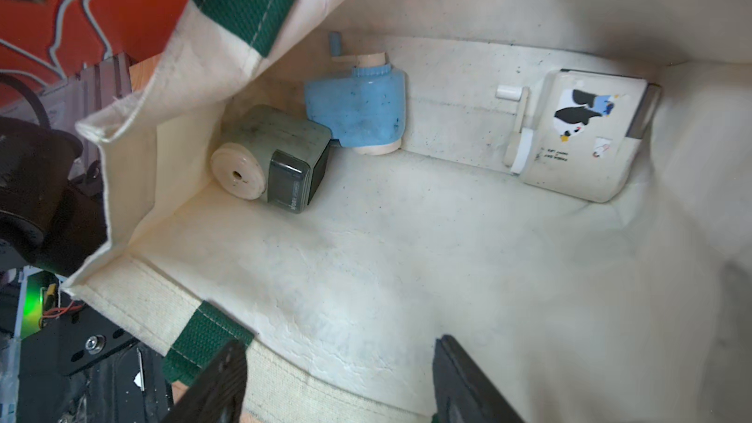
| the penguin sticker at (x=580, y=105) from fingertips, gripper axes (centimeters) | 15.4 to the right; 3.5 up; 14.1 forward |
